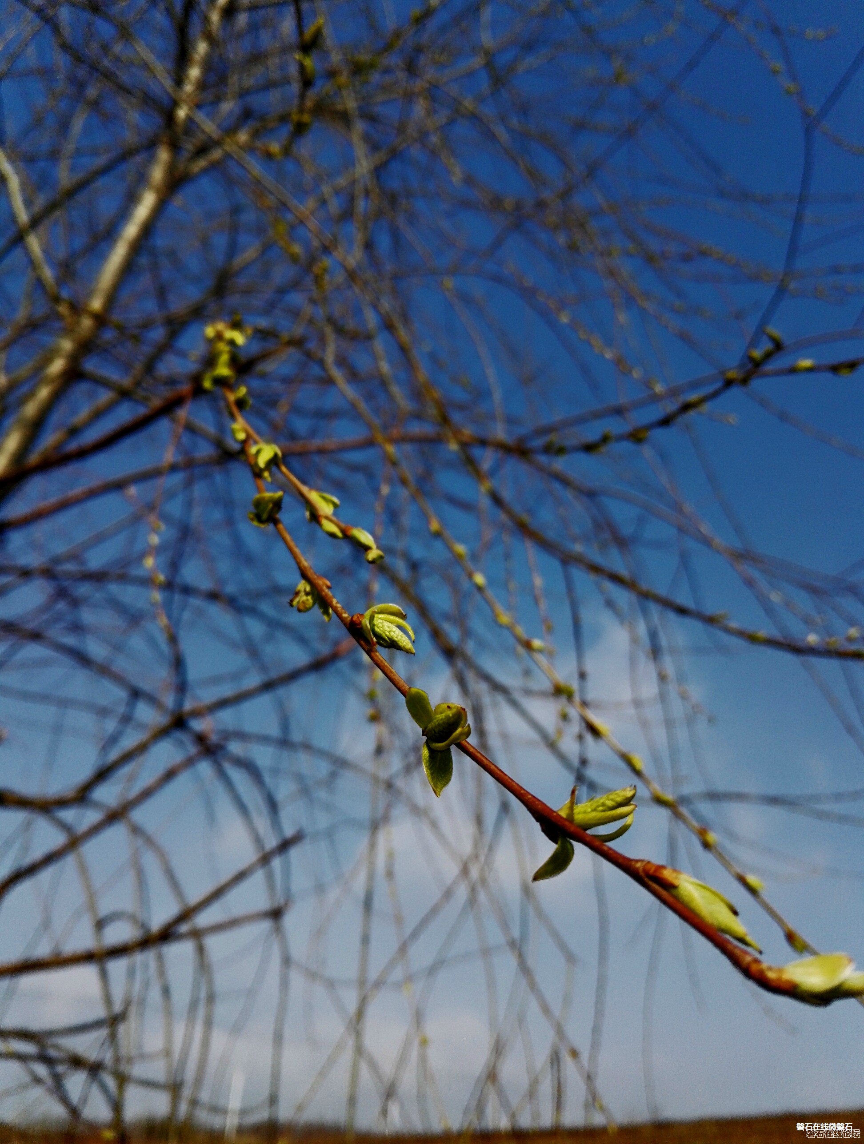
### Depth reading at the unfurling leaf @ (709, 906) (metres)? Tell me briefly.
Roughly 0.132 m from the viewpoint.

